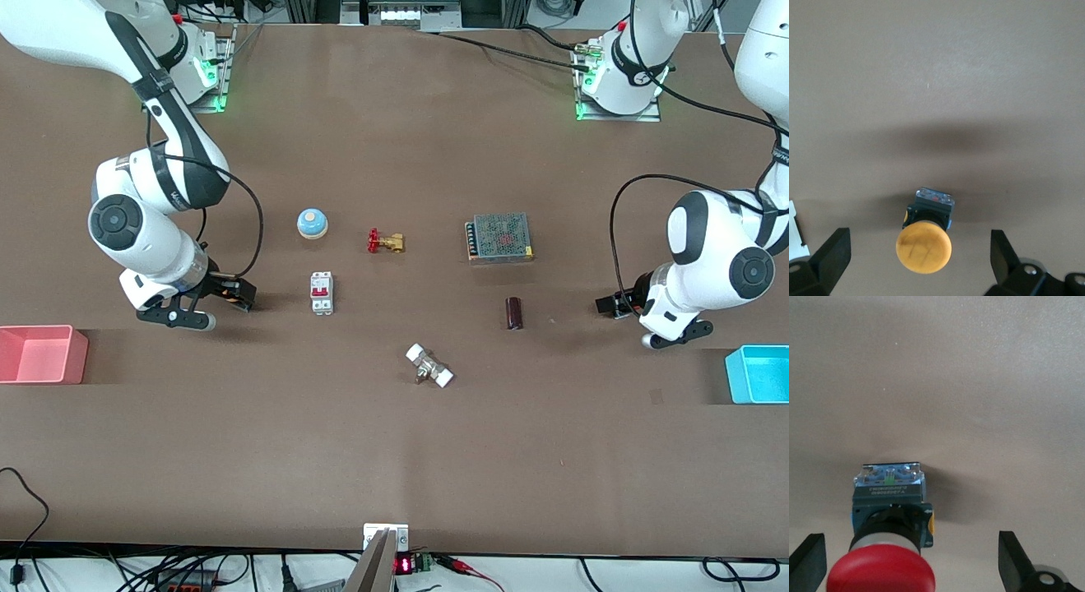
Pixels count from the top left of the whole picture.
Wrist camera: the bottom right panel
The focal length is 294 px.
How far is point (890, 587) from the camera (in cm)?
10.1
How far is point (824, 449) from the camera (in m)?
0.162
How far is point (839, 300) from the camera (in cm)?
13.7
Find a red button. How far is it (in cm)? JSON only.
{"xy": [880, 580], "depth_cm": 10.0}
